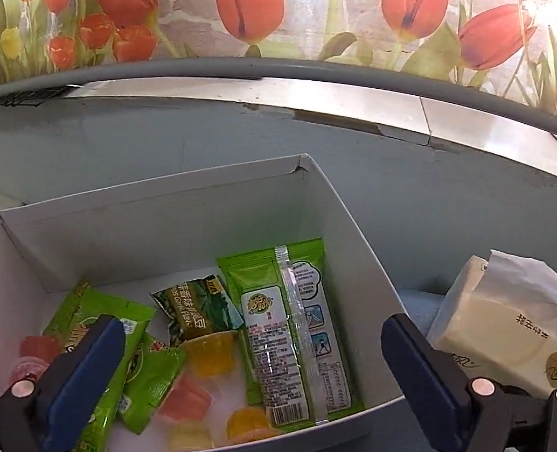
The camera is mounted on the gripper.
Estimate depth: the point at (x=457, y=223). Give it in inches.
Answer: Around 13.7 in.
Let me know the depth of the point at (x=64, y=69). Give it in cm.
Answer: It's 30.5 cm away.
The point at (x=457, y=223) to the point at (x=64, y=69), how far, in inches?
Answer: Around 19.8 in.
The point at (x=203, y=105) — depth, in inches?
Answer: Around 13.7 in.
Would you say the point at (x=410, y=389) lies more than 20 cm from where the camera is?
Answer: No.
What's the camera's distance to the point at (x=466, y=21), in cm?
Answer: Looks like 21.1 cm.
